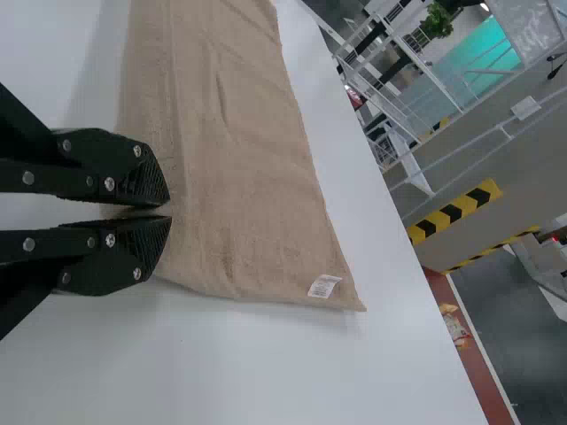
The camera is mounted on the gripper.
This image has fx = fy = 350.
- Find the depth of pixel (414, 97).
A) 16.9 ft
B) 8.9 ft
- B)
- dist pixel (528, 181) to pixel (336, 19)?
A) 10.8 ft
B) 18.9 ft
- B)
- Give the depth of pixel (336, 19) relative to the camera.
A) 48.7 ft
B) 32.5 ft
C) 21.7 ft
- C)
